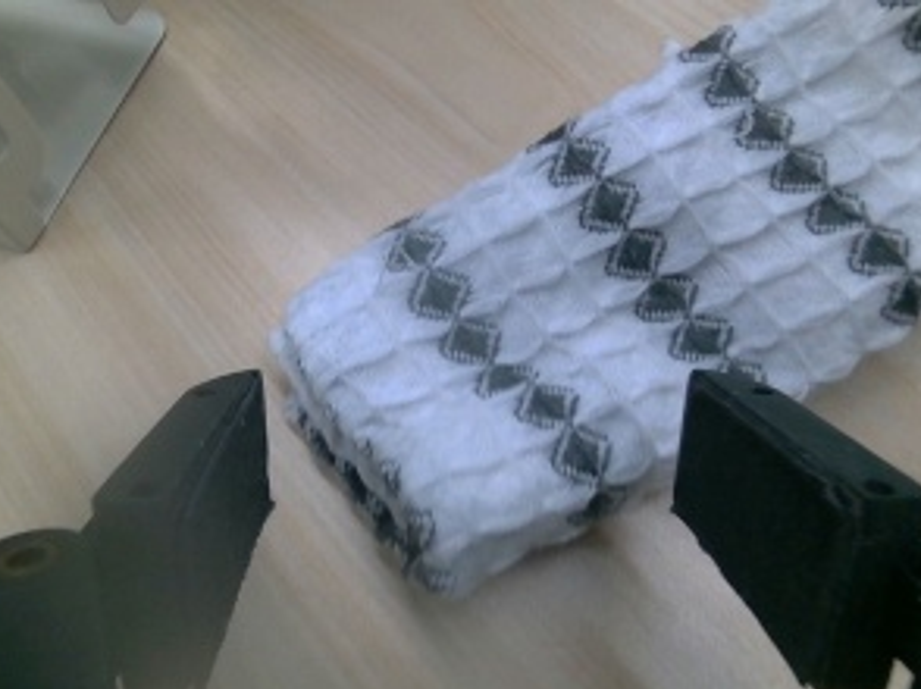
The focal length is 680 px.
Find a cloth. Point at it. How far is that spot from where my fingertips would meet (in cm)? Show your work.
Where the fingertips would meet: at (466, 414), depth ~ 11.2 cm
Cloth: at (762, 211), depth ~ 12.8 cm
Forward = object depth - fingertip depth = 12.8 - 11.2 = 1.6 cm
Right of the fingertips ~ 5.7 cm
Down from the fingertips ~ -3.7 cm
Distance = sqrt(forward**2 + right**2 + down**2) = sqrt(1.6**2 + 5.7**2 + (-3.7)**2) = 7.0 cm
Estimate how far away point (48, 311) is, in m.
0.159
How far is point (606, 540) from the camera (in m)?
0.131
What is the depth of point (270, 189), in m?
0.170
